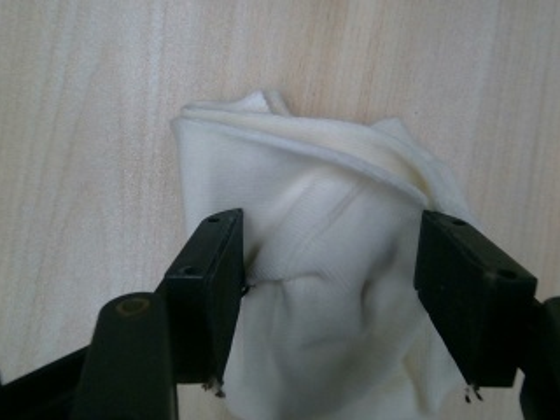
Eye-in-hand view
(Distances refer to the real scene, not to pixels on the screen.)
How far is pixel (438, 156) from pixel (478, 256)? No need to be exact.
6 centimetres
Does the camera see pixel (319, 125) from a shorter distance than pixel (497, 273)? Yes or no?
no
Please tell me whether pixel (438, 156) or pixel (371, 343) is farther from the camera.
pixel (438, 156)
Judging by depth only, is pixel (520, 34) nearer to the viewer than pixel (478, 256)? Yes or no?
no
What is the Euclidean distance between pixel (371, 343) and pixel (319, 125)? No need to be exact.
6 centimetres
How far back from the lens is pixel (63, 221)? No need to be exact.
12 centimetres
